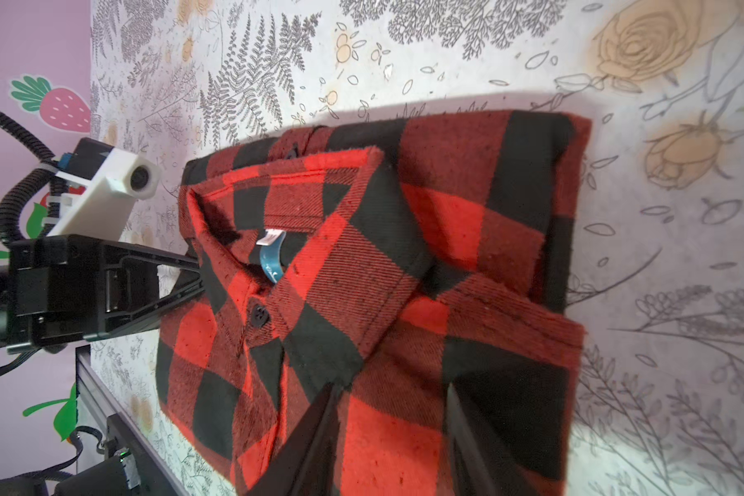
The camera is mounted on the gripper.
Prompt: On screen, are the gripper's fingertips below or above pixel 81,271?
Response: below

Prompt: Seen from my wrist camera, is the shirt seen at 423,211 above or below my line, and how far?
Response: up: 46 mm

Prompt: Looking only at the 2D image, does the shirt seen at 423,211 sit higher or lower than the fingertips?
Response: higher

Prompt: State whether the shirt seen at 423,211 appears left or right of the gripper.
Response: right

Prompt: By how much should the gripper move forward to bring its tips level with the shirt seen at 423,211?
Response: 47 mm

